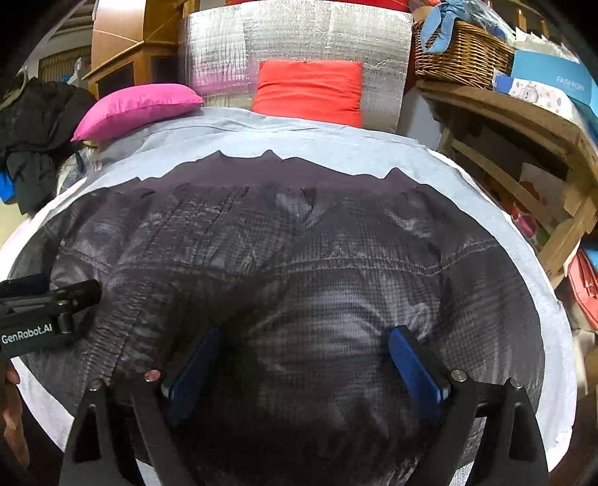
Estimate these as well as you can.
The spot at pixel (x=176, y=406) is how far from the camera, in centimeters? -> 5.7 cm from the camera.
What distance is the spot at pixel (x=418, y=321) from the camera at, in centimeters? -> 11.2 cm from the camera.
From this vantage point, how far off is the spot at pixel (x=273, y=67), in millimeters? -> 632 mm, roughly.
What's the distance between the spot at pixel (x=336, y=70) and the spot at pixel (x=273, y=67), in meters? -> About 0.237 m.
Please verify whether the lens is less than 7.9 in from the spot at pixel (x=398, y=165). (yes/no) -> No.
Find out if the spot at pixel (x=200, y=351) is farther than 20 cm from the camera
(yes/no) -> No.
